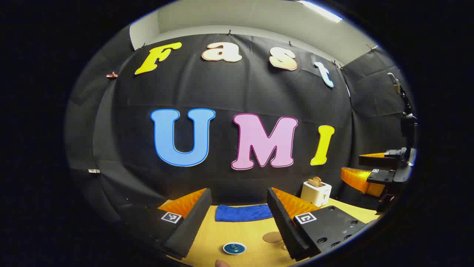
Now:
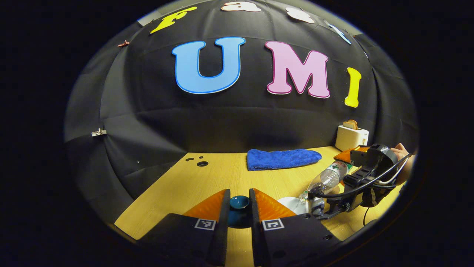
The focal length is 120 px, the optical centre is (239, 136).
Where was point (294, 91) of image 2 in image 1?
[256, 165]
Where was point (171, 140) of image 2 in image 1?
[154, 191]
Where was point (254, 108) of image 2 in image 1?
[220, 178]
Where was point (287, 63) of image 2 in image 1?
[251, 140]
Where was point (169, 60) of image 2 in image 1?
[149, 123]
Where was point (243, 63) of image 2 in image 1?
[211, 141]
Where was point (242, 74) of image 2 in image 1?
[210, 153]
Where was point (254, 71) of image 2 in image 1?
[221, 147]
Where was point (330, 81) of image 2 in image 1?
[295, 147]
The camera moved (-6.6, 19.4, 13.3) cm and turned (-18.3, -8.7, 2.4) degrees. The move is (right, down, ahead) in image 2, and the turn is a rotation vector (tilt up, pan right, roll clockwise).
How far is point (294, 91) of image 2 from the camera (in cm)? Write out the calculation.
In image 1: (256, 165)
Lens distortion: too large to triangulate
Depth by eye ≈ 47.8 cm
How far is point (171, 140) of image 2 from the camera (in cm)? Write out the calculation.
In image 1: (154, 191)
Lens distortion: too large to triangulate
Depth by eye ≈ 59.0 cm
